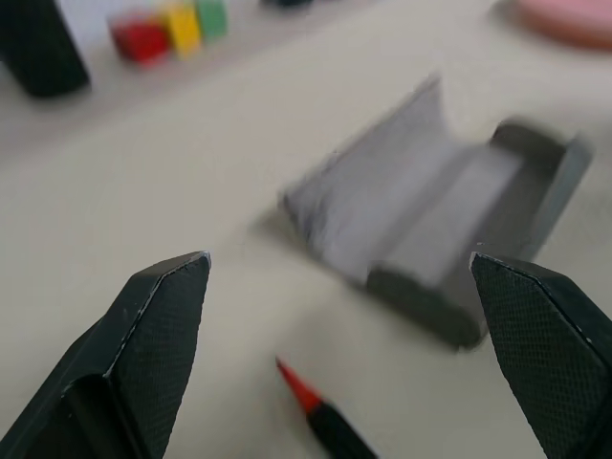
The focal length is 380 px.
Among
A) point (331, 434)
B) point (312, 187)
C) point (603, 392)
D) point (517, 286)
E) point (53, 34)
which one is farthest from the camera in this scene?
point (53, 34)

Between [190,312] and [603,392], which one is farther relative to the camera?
[190,312]

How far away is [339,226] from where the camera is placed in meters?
0.212

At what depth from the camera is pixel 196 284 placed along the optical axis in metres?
0.090

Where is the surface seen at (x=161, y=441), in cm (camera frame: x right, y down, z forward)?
(-2.6, 3.8, 6.8)

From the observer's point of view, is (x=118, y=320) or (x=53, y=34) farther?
(x=53, y=34)

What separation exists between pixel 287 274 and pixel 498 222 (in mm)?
124

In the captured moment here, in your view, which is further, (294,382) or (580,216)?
(580,216)

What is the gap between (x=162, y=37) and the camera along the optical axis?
396 millimetres

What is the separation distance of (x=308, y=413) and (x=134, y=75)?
38.2 cm

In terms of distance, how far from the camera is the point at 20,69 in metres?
0.333

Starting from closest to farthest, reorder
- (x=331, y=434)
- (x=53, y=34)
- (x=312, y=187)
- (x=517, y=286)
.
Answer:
(x=517, y=286) < (x=331, y=434) < (x=312, y=187) < (x=53, y=34)

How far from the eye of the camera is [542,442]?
2.76 inches

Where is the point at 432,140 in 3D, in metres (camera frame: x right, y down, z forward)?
(0.090, -0.065, 0.266)

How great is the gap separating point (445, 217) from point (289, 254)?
94 millimetres

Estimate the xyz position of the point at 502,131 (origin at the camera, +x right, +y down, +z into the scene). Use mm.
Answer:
(127, -64, 240)

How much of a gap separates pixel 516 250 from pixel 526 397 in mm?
126

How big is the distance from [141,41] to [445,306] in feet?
1.293

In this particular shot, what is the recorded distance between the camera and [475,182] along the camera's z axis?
238 millimetres

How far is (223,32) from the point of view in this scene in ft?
1.444

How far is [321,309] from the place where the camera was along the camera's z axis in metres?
0.182

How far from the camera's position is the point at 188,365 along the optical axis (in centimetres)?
8.2
